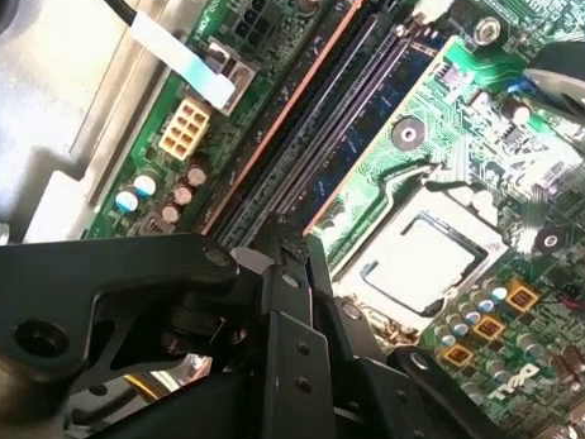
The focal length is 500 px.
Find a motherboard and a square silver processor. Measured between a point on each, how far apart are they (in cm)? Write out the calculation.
Motherboard: at (467, 128), depth ≈ 17.7 cm
Square silver processor: at (433, 248), depth ≈ 19.6 cm
Difference across the image ≈ 4.2 cm
Depth difference = 19.6 − 17.7 = 1.9 cm
Total distance = √(difference across the image² + depth difference²) = √(4.2² + 1.9²) = 4.6 cm
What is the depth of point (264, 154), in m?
0.17
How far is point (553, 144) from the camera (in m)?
0.18
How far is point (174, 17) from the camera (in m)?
0.17
